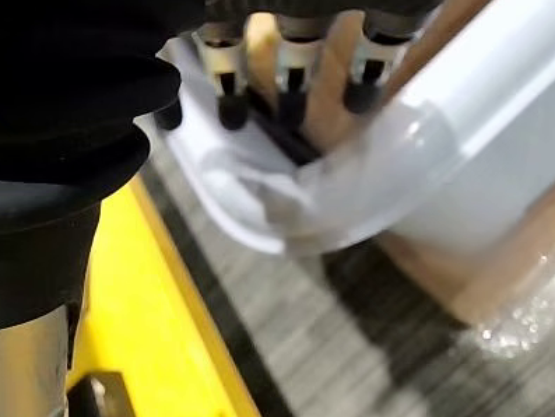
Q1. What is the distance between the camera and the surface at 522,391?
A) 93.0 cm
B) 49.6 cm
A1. B)

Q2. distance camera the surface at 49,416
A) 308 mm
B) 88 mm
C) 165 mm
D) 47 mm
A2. B)

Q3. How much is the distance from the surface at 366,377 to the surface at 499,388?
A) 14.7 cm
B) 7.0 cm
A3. A)

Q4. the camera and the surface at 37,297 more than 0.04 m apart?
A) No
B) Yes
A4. B)

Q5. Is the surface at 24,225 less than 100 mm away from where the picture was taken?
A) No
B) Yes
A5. B)

